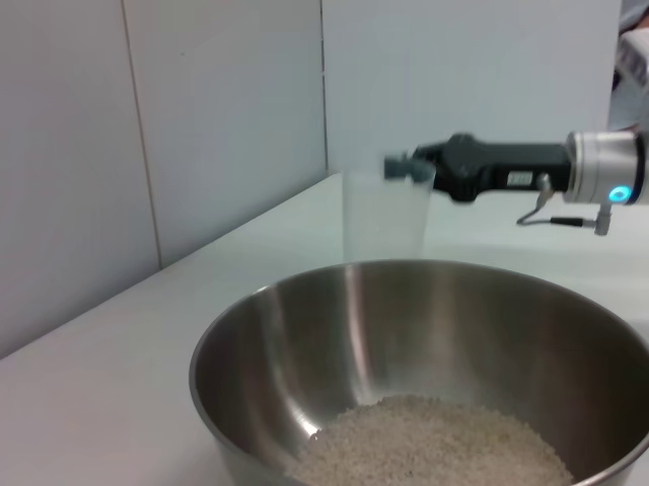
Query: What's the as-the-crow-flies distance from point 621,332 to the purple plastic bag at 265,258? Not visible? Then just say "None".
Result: None
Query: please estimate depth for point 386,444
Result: 36.6 centimeters
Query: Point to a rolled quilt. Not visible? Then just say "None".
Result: None
